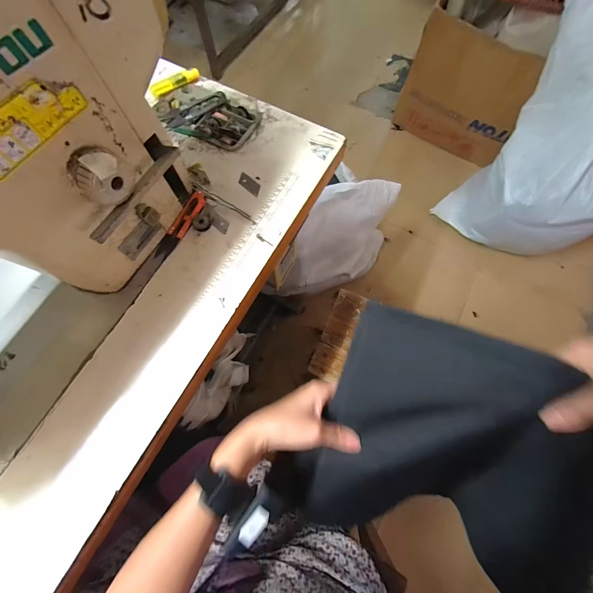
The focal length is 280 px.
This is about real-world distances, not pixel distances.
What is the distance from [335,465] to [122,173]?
1.207ft

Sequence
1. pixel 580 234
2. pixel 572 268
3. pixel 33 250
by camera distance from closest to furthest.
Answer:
pixel 33 250 < pixel 580 234 < pixel 572 268

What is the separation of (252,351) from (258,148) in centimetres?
70.9

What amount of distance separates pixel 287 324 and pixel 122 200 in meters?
0.843

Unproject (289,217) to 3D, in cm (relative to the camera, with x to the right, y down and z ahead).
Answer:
(-0.9, -10.3, 36.3)

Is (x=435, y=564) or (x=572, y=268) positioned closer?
(x=435, y=564)

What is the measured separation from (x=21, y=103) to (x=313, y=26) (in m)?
2.085

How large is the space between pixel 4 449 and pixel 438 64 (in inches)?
62.09

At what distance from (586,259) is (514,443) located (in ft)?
4.115

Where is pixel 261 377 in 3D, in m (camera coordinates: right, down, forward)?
(-0.126, 0.288, 0.995)

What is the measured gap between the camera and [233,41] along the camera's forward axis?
1.548 metres

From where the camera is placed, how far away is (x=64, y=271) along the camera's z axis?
0.275m

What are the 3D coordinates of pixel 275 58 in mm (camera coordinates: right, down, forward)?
(-115, -1324, 1552)

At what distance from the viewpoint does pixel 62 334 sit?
318 millimetres

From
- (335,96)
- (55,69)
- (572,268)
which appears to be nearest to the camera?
(55,69)

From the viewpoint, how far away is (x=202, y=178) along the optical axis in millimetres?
371

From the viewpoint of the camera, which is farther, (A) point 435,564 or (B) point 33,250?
(A) point 435,564

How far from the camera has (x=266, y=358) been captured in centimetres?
101.2

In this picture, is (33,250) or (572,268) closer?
(33,250)

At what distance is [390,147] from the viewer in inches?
51.79

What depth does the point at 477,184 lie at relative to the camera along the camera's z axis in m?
1.099

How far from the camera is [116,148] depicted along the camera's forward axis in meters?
0.246

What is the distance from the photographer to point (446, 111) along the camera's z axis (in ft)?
3.924
